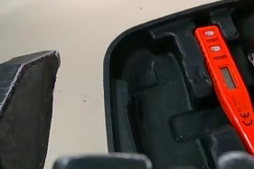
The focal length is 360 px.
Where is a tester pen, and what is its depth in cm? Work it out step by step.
Position in the image: (230, 90)
Endpoints: (219, 104), (248, 93)
Apparent span = √((248 - 219)² + (104 - 93)²) = 31 px
Actual span ≈ 1.8 cm
Distance = focal length · actual span / apparent span = 360 · 1.8 / 31 = 20.9 cm
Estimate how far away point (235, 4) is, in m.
0.253
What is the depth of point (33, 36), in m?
0.306
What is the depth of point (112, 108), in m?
0.218
